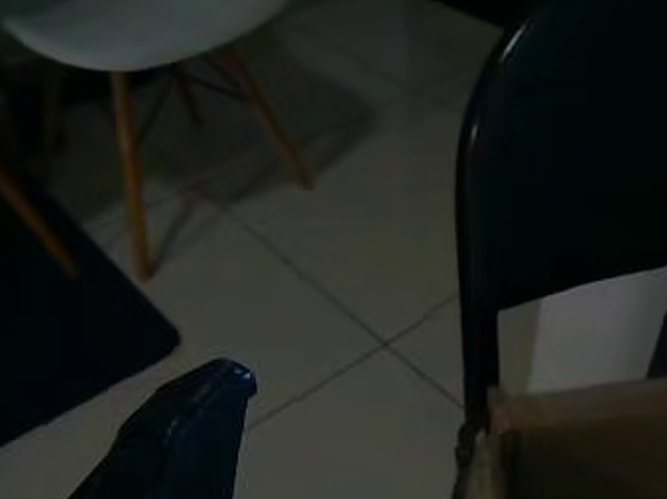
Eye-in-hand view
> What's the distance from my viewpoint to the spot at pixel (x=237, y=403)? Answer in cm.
10.2 centimeters
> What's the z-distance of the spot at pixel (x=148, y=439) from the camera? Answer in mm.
84 millimeters
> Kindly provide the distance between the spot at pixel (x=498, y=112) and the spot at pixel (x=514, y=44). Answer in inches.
1.4 inches
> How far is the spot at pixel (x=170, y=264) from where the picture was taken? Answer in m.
1.322 meters
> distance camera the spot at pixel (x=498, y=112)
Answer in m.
0.418 meters
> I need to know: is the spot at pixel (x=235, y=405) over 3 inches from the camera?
yes
